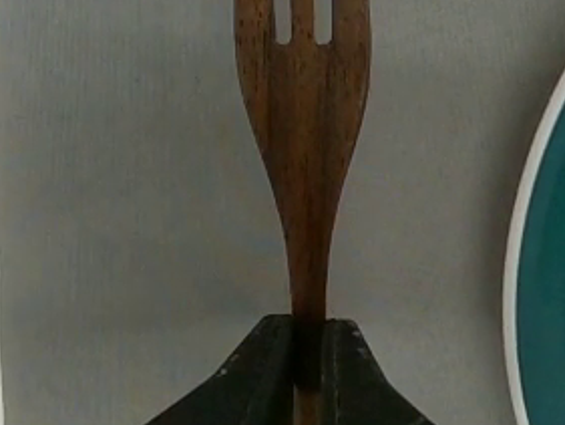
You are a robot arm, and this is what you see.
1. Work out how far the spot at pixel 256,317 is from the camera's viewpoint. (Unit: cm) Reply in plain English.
It's roughly 19.0 cm from the lens.
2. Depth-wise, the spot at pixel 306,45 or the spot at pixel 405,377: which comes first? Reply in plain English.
the spot at pixel 306,45
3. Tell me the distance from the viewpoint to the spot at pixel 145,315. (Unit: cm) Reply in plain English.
It's 20.0 cm away.
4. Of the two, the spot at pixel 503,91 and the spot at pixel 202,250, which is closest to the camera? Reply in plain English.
It's the spot at pixel 503,91.
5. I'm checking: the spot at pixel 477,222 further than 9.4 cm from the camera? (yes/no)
Yes
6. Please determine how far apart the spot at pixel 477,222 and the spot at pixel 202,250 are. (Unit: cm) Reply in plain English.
Estimated: 6.6 cm.
